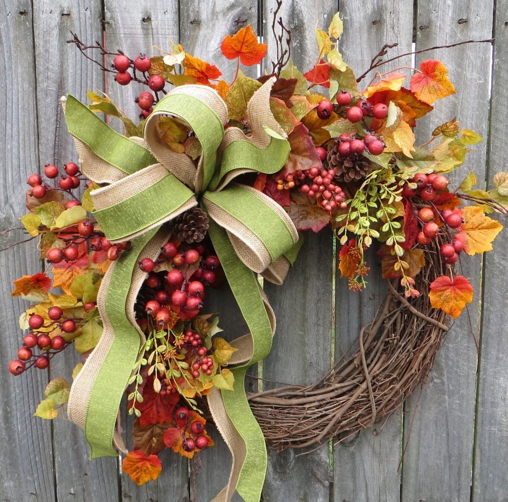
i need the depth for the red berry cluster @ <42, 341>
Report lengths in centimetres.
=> Roughly 81.0 cm.
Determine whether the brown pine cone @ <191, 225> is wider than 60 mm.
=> Nope.
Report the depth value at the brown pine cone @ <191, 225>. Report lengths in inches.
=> Roughly 29.8 in.
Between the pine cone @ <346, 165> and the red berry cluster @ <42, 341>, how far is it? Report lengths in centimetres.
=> Roughly 43.3 cm.
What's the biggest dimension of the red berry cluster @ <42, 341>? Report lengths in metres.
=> Roughly 0.101 m.
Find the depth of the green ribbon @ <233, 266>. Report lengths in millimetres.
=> Roughly 798 mm.
